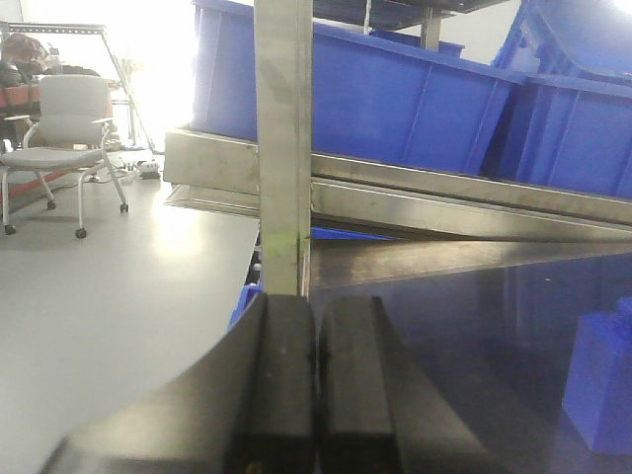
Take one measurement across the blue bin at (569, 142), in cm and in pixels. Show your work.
Real span ≈ 14.6 cm
Opposite edges: (562, 188), (579, 79)
Apparent span = √((579 - 562)² + (188 - 79)²) = 110 px
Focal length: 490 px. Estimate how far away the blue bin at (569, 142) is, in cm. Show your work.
Depth = focal length · real span / apparent span = 490 · 14.6 / 110 = 65.0 cm
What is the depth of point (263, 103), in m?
0.557
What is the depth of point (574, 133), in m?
0.659
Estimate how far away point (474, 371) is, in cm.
35.6
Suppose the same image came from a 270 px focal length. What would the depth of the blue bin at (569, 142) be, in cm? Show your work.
Depth = focal length · real span / apparent span = 270 · 14.6 / 110 = 35.8 cm
